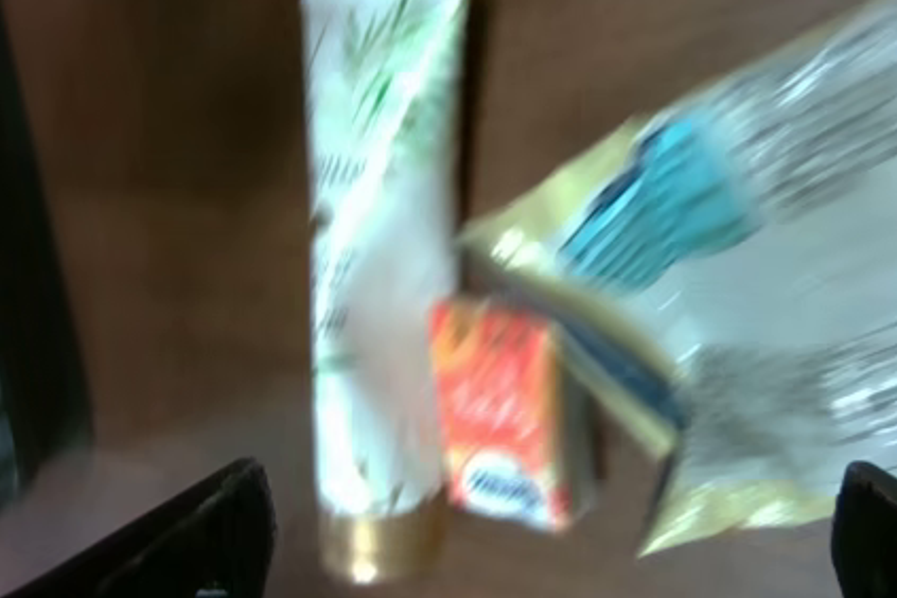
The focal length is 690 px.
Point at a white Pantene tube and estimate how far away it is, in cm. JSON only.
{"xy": [382, 7], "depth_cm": 21.6}
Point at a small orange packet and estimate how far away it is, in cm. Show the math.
Pixel: (509, 406)
Opposite edges: (499, 306), (528, 525)
Size in the image = √((528 - 499)² + (525 - 306)²) = 221 px
True size ≈ 7.5 cm
Distance = focal length × true size / size in the image = 690 × 7.5 / 221 = 23.4 cm
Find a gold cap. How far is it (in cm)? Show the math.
Pixel: (378, 548)
Opposite edges: (320, 550), (442, 536)
Size in the image = √((442 - 320)² + (550 - 536)²) = 123 px
True size ≈ 4.5 cm
Distance = focal length × true size / size in the image = 690 × 4.5 / 123 = 25.2 cm
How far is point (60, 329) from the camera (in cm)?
39.9
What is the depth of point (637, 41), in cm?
20.7
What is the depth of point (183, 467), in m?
0.371
